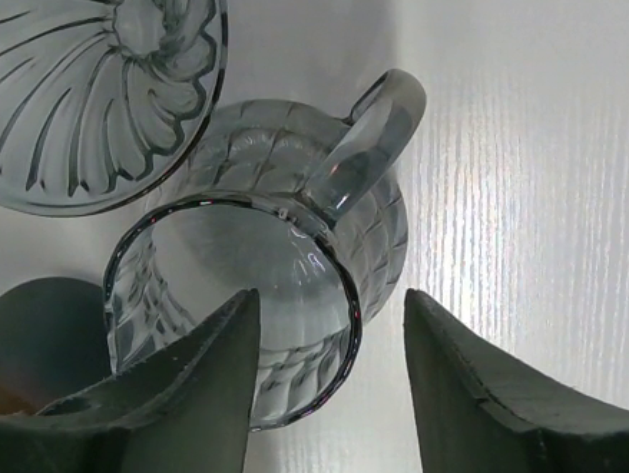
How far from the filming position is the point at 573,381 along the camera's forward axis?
262mm

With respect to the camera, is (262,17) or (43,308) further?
(43,308)

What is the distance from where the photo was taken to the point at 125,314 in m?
0.172

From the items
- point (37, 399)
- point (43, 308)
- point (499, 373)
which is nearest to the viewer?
point (499, 373)

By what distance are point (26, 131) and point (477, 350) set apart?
0.159m

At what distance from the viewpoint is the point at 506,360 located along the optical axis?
94mm

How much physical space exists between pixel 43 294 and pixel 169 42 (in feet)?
0.428

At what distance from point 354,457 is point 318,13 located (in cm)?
21.5

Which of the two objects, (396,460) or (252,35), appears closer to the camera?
(252,35)

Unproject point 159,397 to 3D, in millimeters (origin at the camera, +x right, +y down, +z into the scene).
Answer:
(-22, 23, 80)

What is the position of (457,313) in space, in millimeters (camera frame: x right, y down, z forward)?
(66, 35, 256)

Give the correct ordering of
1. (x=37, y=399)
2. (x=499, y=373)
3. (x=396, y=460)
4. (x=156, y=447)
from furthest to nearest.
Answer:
1. (x=396, y=460)
2. (x=37, y=399)
3. (x=499, y=373)
4. (x=156, y=447)

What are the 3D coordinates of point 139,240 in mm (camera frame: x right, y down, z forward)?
(-52, 1, 170)

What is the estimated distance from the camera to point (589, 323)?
25.2cm

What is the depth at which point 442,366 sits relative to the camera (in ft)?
0.323

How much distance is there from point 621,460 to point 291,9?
21.1 cm

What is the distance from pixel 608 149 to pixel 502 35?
0.214ft

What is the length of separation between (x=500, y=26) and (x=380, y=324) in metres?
0.138

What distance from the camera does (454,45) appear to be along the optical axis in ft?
0.719

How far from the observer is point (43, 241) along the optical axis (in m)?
0.265

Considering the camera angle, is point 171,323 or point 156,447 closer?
point 156,447

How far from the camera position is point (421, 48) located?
0.221m

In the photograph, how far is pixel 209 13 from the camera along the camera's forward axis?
14.5 cm
